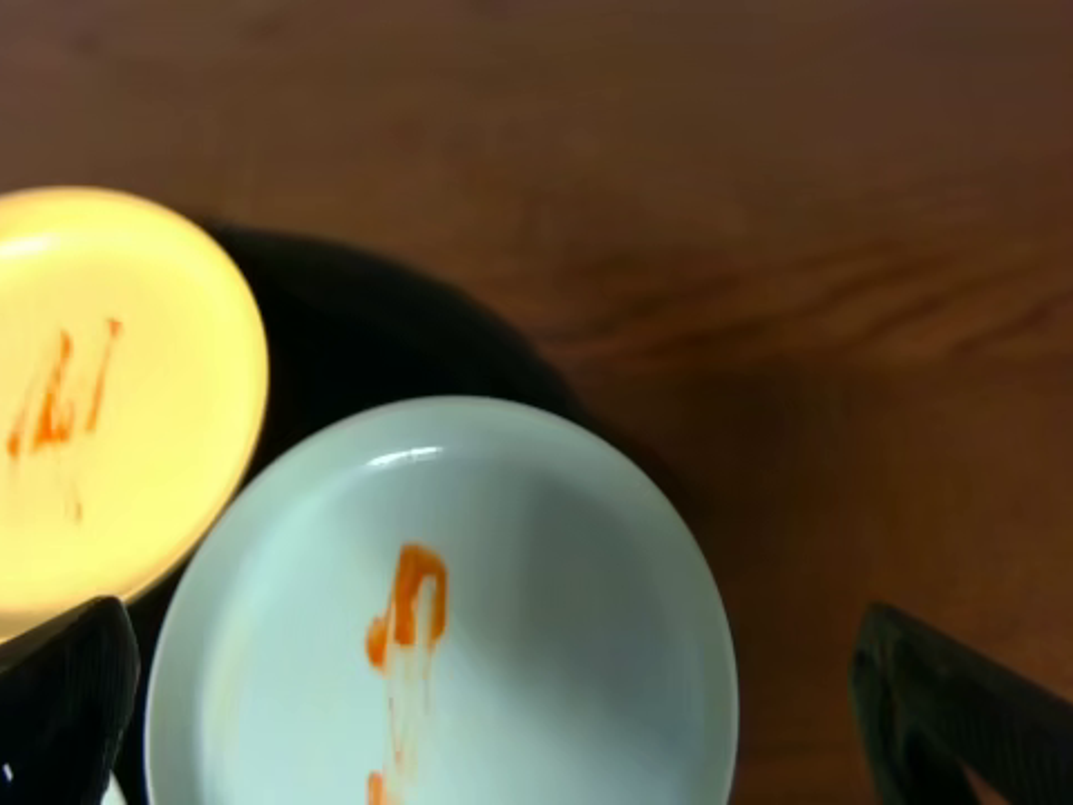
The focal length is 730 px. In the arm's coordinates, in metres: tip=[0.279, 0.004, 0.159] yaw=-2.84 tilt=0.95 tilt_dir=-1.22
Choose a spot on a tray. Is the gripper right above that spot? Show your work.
Tray: at (383, 338)
Where the gripper would land: (515, 753)
Offset right in the picture ≈ -0.054 m
Offset up in the picture ≈ 0.161 m
Picture right, in the arm's axes = (cos(yaw), sin(yaw)) = (cos(-2.84), sin(-2.84)) = (-0.955, -0.297)
Picture up, in the arm's axes = (-sin(yaw), cos(yaw)) = (0.297, -0.955)
Move = offset right * picture right + offset up * picture up = -0.054 * (-0.955, -0.297) + 0.161 * (0.297, -0.955) = (0.099, -0.138) m
New position = tip + move = (0.279, 0.004) + (0.099, -0.138) = (0.378, -0.134) m
Distance to move = sqrt(0.099^2 + (-0.138)^2) = 0.170 m
Lined up (within 0.02 m)? 0.170 >= 0.02, so no
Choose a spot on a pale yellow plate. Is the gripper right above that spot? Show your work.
Pale yellow plate: at (21, 405)
Where the gripper would land: (515, 753)
Offset right in the picture ≈ -0.198 m
Offset up in the picture ≈ 0.125 m
Picture right, in the arm's axes = (cos(yaw), sin(yaw)) = (cos(-2.84), sin(-2.84)) = (-0.955, -0.297)
Picture up, in the arm's axes = (-sin(yaw), cos(yaw)) = (0.297, -0.955)
Move = offset right * picture right + offset up * picture up = -0.198 * (-0.955, -0.297) + 0.125 * (0.297, -0.955) = (0.226, -0.061) m
New position = tip + move = (0.279, 0.004) + (0.226, -0.061) = (0.505, -0.057) m
Distance to move = sqrt(0.226^2 + (-0.061)^2) = 0.234 m
Lined up (within 0.02 m)? 0.234 >= 0.02, so no
